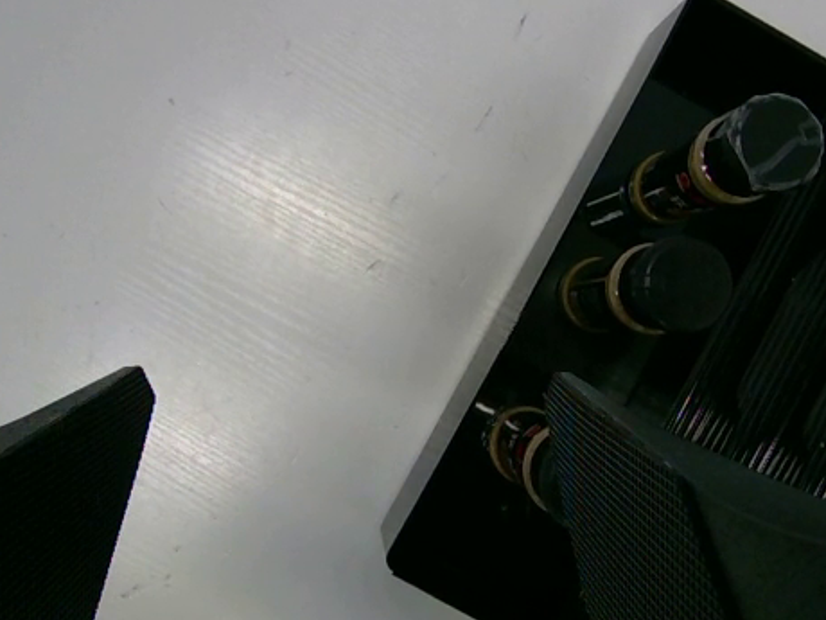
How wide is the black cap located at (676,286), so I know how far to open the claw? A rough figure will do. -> 4cm
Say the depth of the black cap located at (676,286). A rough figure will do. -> 28cm
